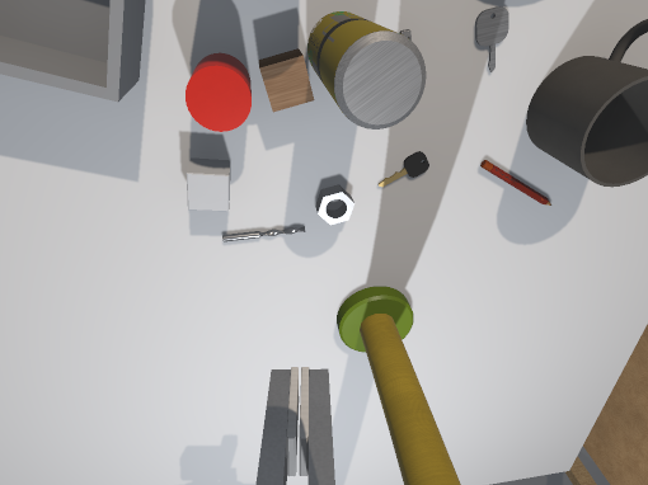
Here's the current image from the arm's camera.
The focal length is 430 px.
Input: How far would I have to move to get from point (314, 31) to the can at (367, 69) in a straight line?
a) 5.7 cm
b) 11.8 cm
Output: b
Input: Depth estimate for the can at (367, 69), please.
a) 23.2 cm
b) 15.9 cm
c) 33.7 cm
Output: a
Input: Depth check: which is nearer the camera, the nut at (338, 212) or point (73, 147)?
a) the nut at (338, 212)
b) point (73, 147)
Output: b
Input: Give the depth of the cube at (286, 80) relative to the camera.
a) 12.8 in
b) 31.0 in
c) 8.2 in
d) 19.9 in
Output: a
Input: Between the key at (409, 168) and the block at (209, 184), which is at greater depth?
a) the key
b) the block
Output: a
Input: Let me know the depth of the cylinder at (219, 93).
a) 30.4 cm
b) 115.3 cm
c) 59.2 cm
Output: a
